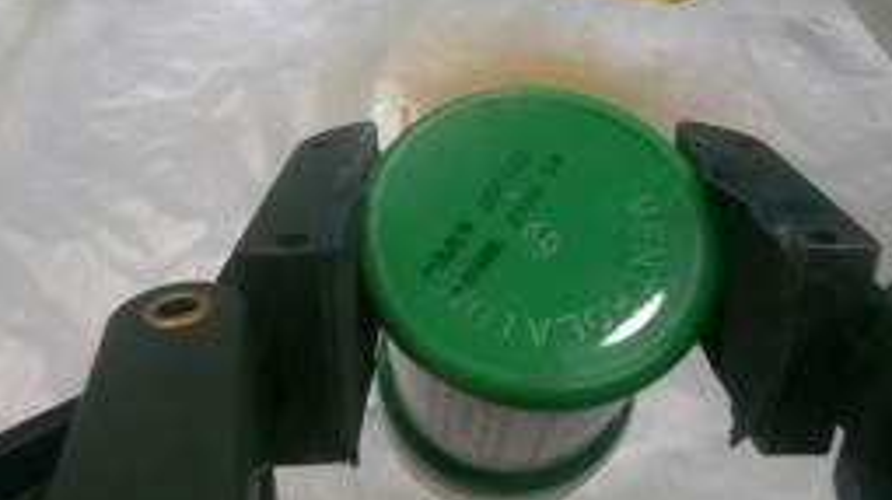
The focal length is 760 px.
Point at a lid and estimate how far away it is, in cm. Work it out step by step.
Pixel: (540, 256)
Edges: (365, 248), (715, 248)
Span in pixels = 715 - 365 = 350 px
Physical span: about 3.4 cm
Depth = focal length * physical span / span in pixels = 760 * 3.4 / 350 = 7.4 cm
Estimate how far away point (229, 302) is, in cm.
6.5
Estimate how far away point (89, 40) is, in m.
0.288
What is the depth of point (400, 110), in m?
0.275
